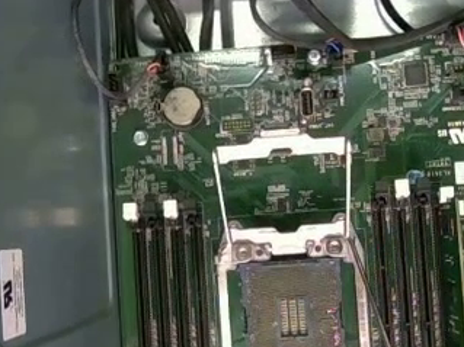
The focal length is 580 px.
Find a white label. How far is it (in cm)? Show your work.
Location: (9, 257)
Endpoints: (10, 249), (14, 337)
Size in the image = sqrt((14 - 10)^2 + (337 - 249)^2) = 88 px
Actual size: about 3.0 cm
Distance from the camera = focal length * actual size / size in the image = 580 * 3.0 / 88 = 19.8 cm
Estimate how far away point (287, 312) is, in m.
0.296
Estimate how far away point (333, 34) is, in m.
0.272
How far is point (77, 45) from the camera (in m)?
0.271
